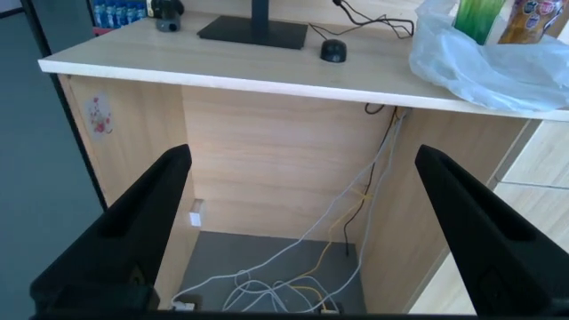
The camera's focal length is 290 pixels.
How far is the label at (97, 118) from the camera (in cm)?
60.1
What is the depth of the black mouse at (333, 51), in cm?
54.5
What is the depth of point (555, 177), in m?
0.535
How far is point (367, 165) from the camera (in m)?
1.058
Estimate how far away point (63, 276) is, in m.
0.066
